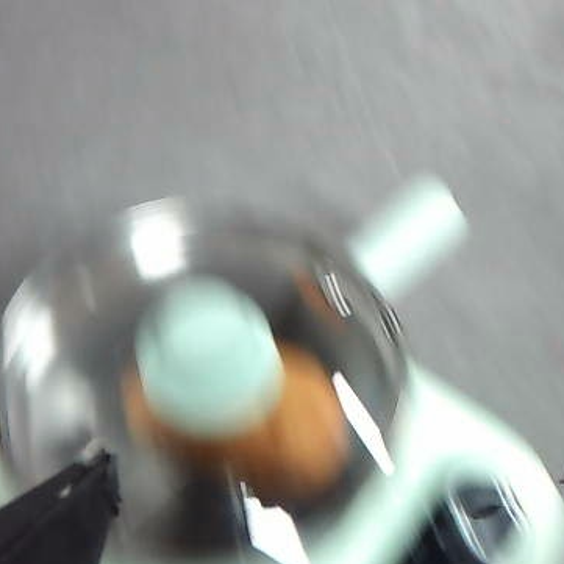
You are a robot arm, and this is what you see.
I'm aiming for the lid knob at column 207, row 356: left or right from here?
From what I can see, left.
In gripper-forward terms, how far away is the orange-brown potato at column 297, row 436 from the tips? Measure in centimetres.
Approx. 13.2 cm.
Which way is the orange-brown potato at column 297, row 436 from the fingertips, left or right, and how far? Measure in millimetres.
Probably 20 mm to the left.
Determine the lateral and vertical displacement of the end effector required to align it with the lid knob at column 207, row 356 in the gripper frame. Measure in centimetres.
It's 4.7 cm to the left and 2.9 cm down in the gripper's frame.
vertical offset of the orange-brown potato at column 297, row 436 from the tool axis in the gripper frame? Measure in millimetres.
Move the gripper 74 mm down.
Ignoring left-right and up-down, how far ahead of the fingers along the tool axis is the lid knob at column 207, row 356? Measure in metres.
The lid knob at column 207, row 356 is 0.107 m ahead.
